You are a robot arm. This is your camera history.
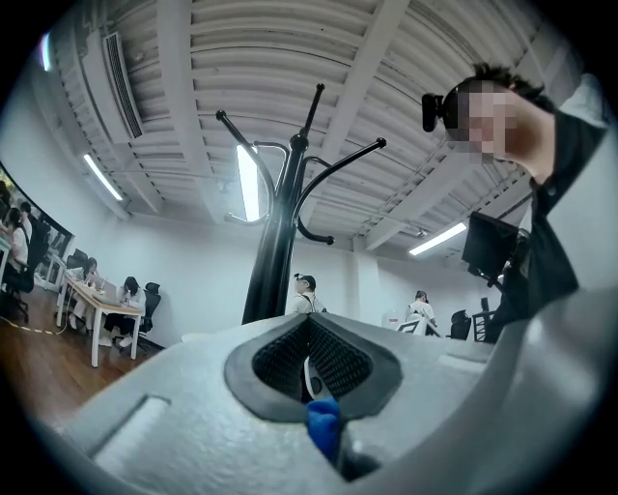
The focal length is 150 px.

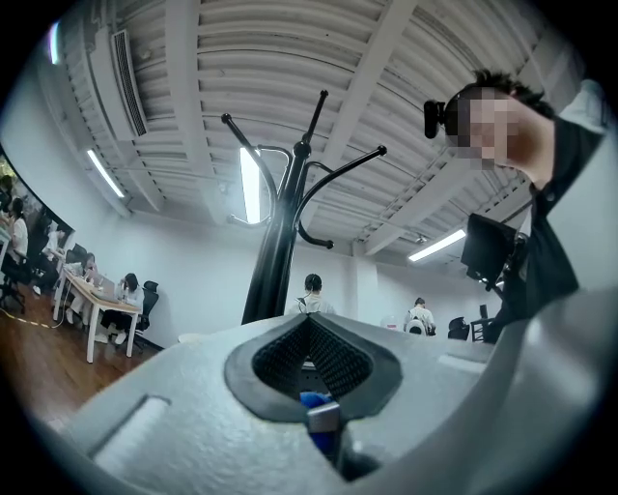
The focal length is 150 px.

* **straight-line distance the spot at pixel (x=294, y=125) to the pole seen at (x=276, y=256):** 176 centimetres
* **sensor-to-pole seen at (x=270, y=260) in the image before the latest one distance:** 19 centimetres
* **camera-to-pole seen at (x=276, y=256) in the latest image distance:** 21 centimetres
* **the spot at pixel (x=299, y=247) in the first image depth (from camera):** 304 centimetres
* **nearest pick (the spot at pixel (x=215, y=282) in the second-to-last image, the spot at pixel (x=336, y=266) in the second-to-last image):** The spot at pixel (x=215, y=282) in the second-to-last image
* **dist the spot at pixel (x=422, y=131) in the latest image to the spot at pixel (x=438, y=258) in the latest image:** 397 centimetres
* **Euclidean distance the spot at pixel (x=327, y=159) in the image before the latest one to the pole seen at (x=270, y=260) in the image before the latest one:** 162 centimetres
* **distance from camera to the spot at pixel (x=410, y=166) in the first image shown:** 161 centimetres
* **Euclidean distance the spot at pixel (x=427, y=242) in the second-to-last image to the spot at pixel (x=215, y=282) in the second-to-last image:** 399 centimetres
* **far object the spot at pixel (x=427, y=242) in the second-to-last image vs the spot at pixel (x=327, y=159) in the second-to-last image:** The spot at pixel (x=427, y=242) in the second-to-last image
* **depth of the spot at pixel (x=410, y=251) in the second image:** 343 centimetres
